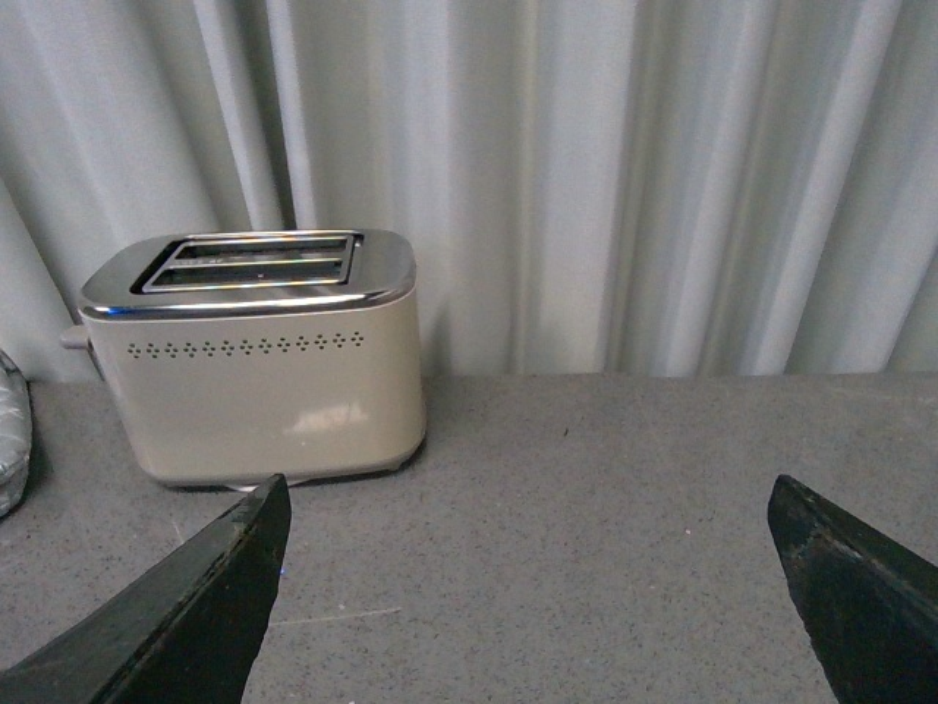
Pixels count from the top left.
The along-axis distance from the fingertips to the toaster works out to 29.8 cm.
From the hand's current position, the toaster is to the left.
